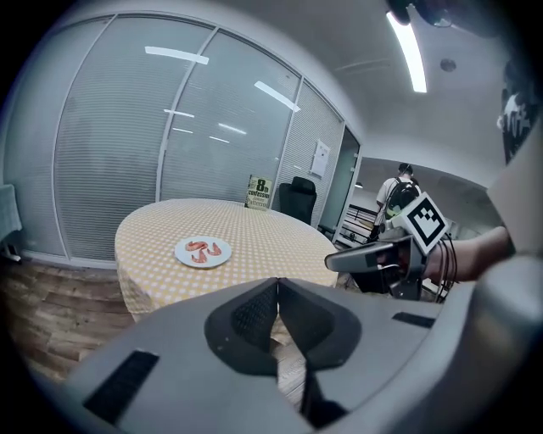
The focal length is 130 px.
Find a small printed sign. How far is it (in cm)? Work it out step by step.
Position in the image: (258, 192)
Edges: (248, 191), (269, 194)
Size in the image = sqrt((269 - 248)**2 + (194 - 191)**2) = 21 px
Physical size ~ 16.6 cm
Distance from the camera = focal length * physical size / size in the image = 130 * 16.6 / 21 = 102.8 cm
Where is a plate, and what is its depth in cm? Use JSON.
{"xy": [185, 253], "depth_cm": 28.3}
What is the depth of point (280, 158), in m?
1.313
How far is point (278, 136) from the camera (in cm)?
121.7
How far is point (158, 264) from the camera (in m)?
0.224
